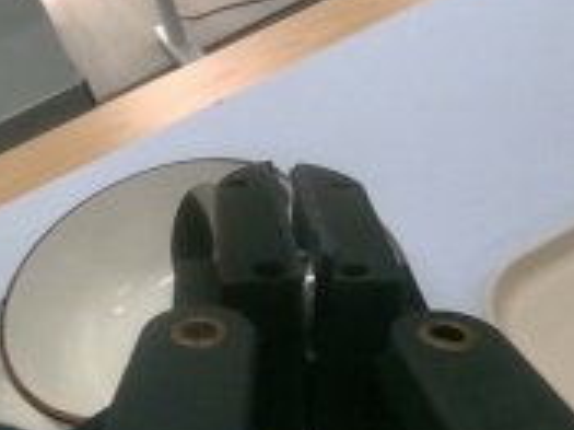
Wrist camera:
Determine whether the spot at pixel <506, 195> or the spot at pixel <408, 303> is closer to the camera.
Looking at the spot at pixel <506, 195> and the spot at pixel <408, 303>, the camera sits closer to the spot at pixel <408, 303>.
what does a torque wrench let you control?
it lets you control how tightly a bolt or nut gets turned.
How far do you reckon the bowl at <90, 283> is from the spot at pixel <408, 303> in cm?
From the bowl at <90, 283> to the spot at pixel <408, 303> it is 19.9cm.
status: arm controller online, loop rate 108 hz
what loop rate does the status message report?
it reports a loop rate of 108 hz.
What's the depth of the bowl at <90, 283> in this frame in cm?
The bowl at <90, 283> has a depth from the camera of 26.6cm.
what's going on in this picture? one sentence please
a dark two-fingered gripper is held over a pale bowl with a dark rim on a light blue table with a wooden edge, and part of a beige tray shows on the right.
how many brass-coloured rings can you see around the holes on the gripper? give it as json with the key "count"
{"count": 2}
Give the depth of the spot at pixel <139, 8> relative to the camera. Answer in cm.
The range from the camera to the spot at pixel <139, 8> is 223.7cm.
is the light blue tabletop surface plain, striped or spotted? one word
plain
